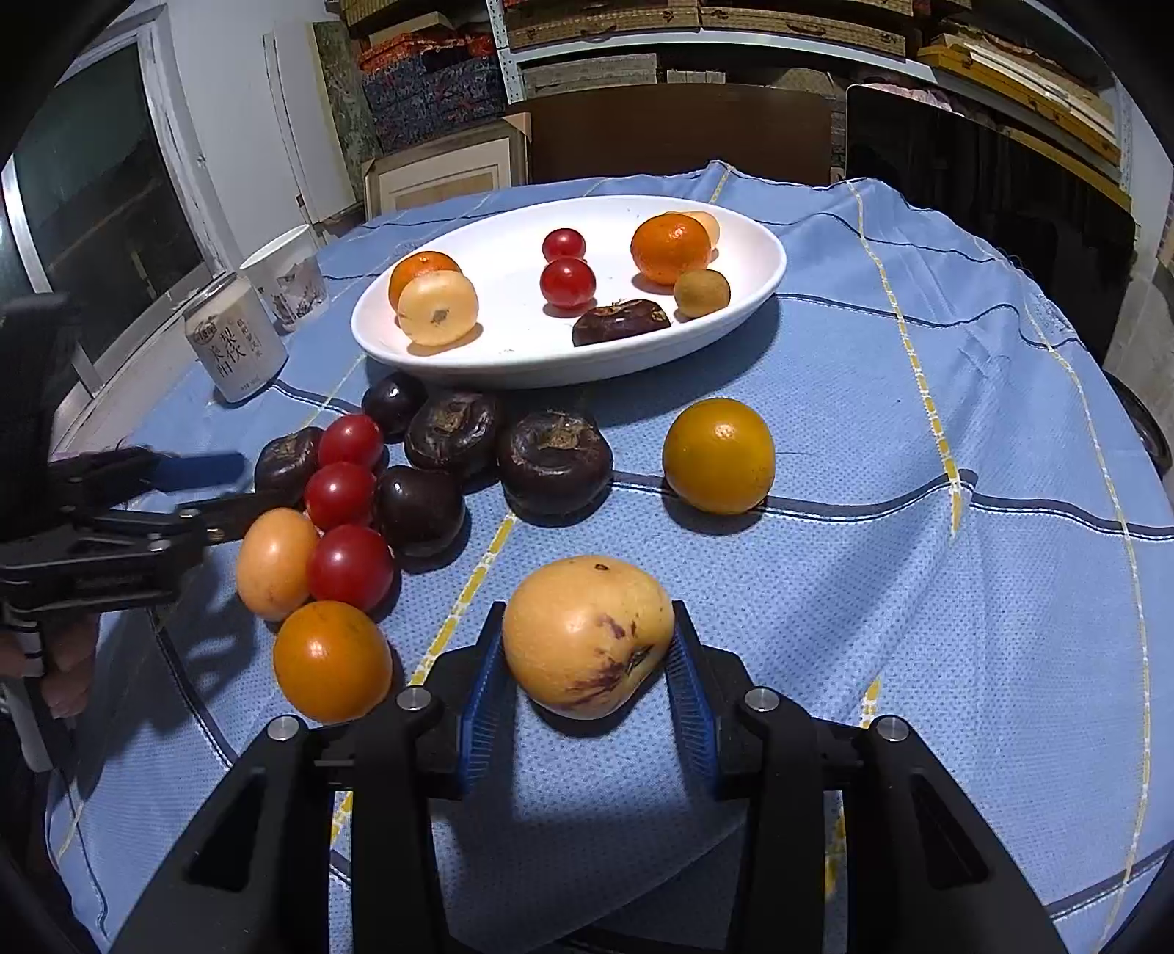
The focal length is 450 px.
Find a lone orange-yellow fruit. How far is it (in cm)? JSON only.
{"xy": [720, 455], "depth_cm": 12.8}
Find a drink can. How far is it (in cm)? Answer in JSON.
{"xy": [235, 345], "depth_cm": 23.4}
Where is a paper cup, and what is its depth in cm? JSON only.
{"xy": [287, 275], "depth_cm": 28.6}
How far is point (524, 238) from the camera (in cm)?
31.0
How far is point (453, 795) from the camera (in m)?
0.061
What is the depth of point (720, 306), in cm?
19.7
